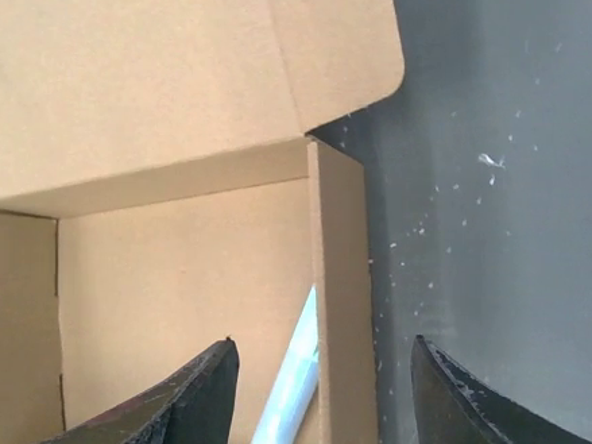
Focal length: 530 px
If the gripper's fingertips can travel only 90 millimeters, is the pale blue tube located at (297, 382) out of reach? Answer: yes
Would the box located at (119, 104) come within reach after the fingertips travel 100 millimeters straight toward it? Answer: no
